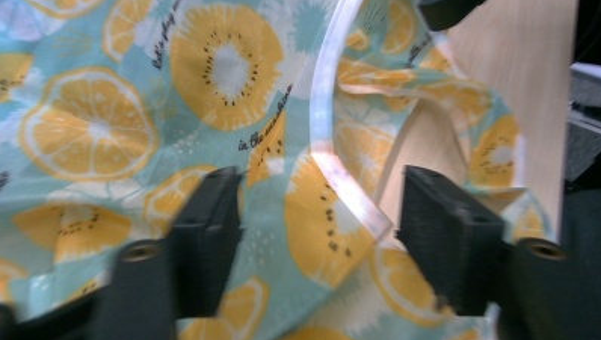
Find the distance between pixel 514,58 and the camera. Report lengths in mm. A rough figure will do.
264 millimetres
What's the depth to pixel 5,278 in mm? A rough figure will do.
143 millimetres
What's the spatial distance between pixel 426,269 and pixel 121,268 in mm? A rough figure will do.
72 millimetres
Check if pixel 361,102 is closer to camera than pixel 426,269.
no
how far behind pixel 121,268, depth-wise, is pixel 502,47 in mm? A rough figure will do.
204 millimetres
What's the distance from my viewpoint to pixel 428,148 in mm? A rough figure will do.
210 millimetres
